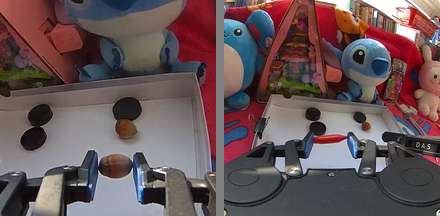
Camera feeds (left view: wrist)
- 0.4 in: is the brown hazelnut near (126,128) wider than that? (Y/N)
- Y
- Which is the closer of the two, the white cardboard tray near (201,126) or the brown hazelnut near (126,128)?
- the white cardboard tray
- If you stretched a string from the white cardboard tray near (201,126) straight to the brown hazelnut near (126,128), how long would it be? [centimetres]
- 7.5 cm
